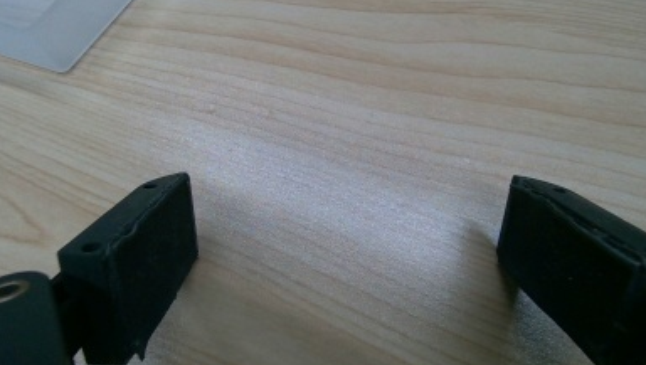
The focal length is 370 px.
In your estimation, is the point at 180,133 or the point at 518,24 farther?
the point at 518,24

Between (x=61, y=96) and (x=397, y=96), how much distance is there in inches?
4.56

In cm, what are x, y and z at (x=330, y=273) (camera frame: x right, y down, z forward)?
(0.2, 2.5, 9.9)

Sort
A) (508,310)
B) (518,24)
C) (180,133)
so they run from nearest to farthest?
(508,310) → (180,133) → (518,24)

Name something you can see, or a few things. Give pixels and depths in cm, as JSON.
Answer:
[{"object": "box lid", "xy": [46, 21], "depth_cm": 11.5}]

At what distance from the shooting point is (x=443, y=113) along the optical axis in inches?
4.83

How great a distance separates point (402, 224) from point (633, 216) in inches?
2.66

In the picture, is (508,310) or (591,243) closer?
(591,243)

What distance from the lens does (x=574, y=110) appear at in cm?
12.4

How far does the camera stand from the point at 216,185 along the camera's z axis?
110mm

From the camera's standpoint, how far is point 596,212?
0.072 m

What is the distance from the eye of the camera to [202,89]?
0.125 metres

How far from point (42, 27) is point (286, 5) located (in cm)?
8.4

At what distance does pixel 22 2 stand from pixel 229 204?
0.126m

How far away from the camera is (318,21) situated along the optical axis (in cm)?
14.1

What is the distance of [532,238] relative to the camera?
79 millimetres

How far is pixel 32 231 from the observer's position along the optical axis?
10.2 centimetres

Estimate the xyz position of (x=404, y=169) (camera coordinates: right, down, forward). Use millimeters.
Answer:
(25, -4, 113)
